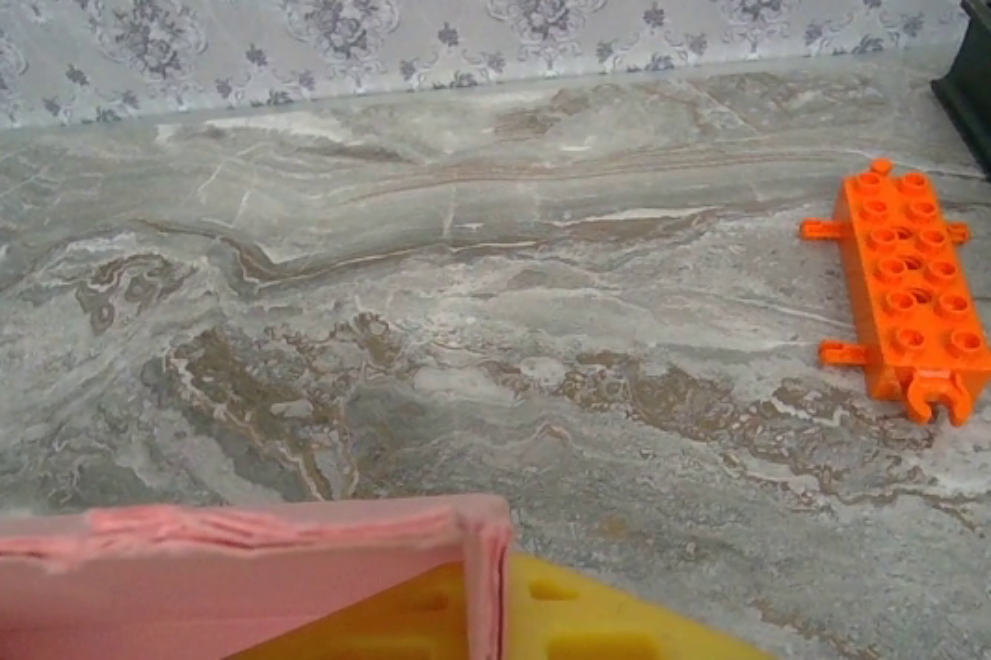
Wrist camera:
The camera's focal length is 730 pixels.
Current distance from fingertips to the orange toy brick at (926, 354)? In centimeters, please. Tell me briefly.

Around 19.6 cm, I'd say.

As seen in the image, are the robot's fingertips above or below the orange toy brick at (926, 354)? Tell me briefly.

The robot's fingertips appear below the orange toy brick at (926, 354) in the image.

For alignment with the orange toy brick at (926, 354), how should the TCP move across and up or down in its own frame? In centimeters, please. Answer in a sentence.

You'd move 14.1 cm to the right and 3.4 cm down.

